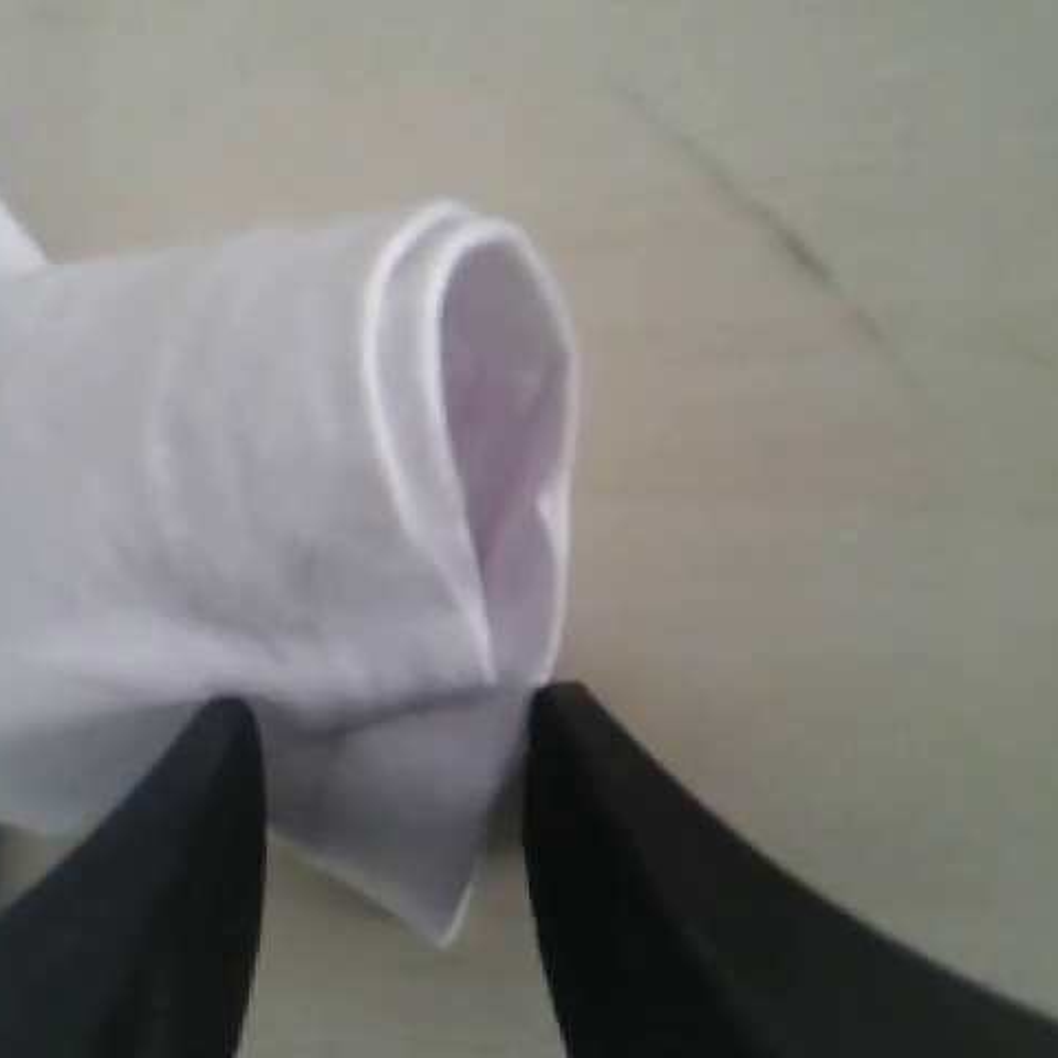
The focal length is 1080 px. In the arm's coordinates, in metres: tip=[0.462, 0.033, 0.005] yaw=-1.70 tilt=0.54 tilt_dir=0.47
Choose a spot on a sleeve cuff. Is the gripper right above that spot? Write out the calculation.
Sleeve cuff: at (444, 552)
Spot straight below the gripper: (409, 782)
Error right in the picture ≈ 0.008 m
Error up in the picture ≈ 0.025 m
Picture right, in the arm's axes = (cos(yaw), sin(yaw)) = (cos(-1.70), sin(-1.70)) = (-0.129, -0.992)
Picture up, in the arm's axes = (-sin(yaw), cos(yaw)) = (0.992, -0.129)
Move = error right × picture right + error up × picture up = 0.008 × (-0.129, -0.992) + 0.025 × (0.992, -0.129) = (0.024, -0.011) m
New position = tip + move = (0.462, 0.033) + (0.024, -0.011) = (0.486, 0.022) m
Length of the move = √(0.024² + (-0.011)²) = 0.026 m
Lined up (within 0.02 m)? 0.026 ≥ 0.02, so no
